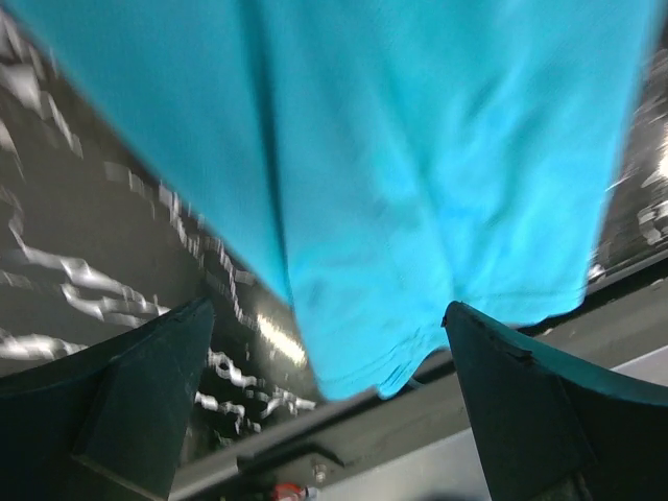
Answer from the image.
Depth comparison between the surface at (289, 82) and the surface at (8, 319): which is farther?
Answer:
surface at (8, 319)
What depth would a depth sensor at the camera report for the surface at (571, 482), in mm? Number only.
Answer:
74
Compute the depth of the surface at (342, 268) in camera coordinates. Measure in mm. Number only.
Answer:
196
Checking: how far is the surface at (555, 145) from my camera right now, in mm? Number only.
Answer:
182
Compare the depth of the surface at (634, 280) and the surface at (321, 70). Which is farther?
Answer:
surface at (634, 280)
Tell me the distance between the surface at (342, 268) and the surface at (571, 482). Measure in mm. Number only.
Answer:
133
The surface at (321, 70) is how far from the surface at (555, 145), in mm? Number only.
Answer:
117
